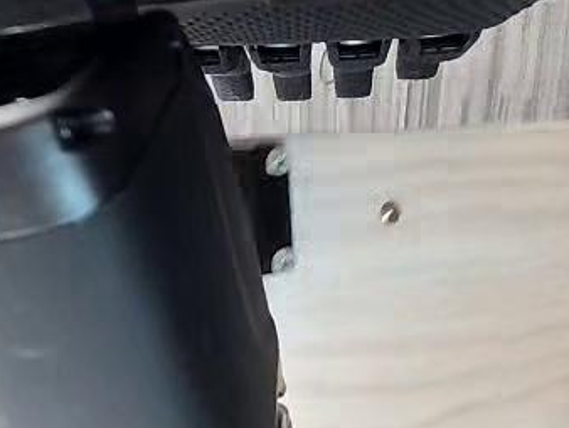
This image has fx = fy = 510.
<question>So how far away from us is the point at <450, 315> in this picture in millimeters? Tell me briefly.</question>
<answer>225 millimetres, roughly.</answer>
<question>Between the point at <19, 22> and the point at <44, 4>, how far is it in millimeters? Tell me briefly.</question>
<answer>roughly 3 millimetres</answer>
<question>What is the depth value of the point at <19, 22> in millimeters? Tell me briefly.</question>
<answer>Estimated at 52 millimetres.</answer>
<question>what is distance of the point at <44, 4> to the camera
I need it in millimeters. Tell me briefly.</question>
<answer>Roughly 51 millimetres.</answer>
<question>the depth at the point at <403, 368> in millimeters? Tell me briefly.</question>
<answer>About 224 millimetres.</answer>
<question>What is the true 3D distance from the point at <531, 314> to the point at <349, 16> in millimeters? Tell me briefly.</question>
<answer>~208 millimetres</answer>
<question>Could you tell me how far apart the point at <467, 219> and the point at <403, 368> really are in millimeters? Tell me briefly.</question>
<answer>Around 69 millimetres, point to point.</answer>
